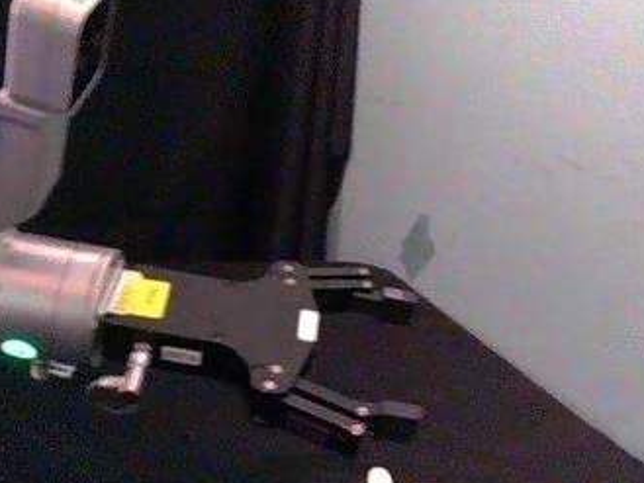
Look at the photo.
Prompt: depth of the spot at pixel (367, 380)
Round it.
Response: 0.62m

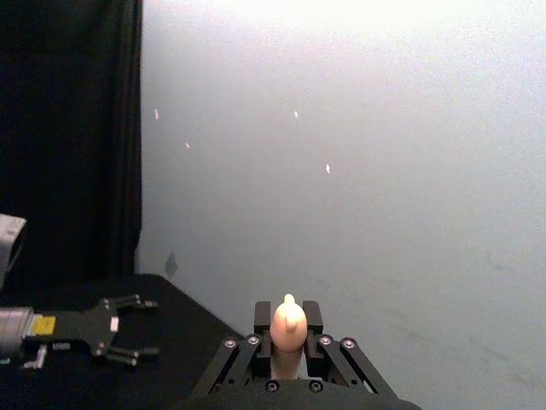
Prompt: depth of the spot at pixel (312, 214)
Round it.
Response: 0.55m

